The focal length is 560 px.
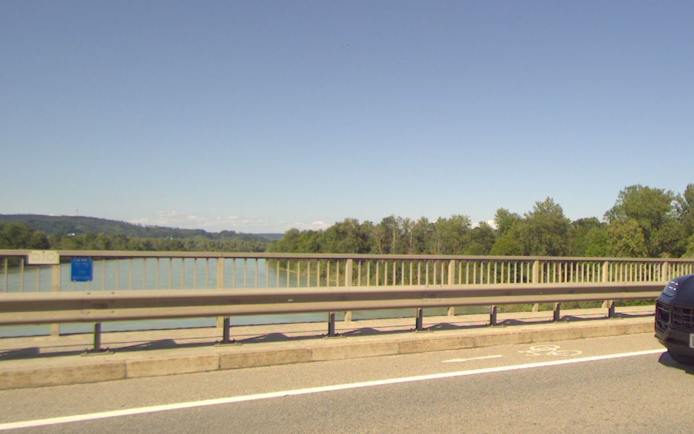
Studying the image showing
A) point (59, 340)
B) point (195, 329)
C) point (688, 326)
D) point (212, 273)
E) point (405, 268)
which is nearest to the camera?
point (688, 326)

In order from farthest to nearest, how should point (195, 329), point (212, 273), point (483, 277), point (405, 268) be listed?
point (483, 277) > point (405, 268) > point (212, 273) > point (195, 329)

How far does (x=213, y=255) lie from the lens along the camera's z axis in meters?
7.89

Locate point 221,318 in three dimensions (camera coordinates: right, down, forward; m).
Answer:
(-1.46, 1.16, 6.81)

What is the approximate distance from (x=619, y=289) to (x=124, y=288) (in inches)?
303

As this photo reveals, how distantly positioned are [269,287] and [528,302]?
18.2ft

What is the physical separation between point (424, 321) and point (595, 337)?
2687 millimetres

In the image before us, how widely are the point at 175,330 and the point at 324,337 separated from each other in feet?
6.37

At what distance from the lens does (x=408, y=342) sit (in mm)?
7176

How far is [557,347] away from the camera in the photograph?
7240mm

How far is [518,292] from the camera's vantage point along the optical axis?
8232 millimetres

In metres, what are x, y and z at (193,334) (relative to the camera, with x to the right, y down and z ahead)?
(-1.83, 1.38, 7.04)

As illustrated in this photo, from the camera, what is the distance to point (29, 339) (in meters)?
6.78

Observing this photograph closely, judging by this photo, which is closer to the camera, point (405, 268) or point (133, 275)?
point (133, 275)

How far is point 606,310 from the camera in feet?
31.0

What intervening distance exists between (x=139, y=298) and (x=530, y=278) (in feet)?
22.2

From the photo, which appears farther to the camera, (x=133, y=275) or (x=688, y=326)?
(x=133, y=275)

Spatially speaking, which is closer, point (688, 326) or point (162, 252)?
point (688, 326)

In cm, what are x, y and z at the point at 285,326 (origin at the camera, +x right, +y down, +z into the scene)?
(-81, 144, 776)

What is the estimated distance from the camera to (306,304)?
6.90 metres

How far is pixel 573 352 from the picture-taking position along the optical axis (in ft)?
22.9

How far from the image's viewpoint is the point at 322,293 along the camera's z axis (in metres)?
7.03

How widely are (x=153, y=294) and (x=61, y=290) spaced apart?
2.72ft
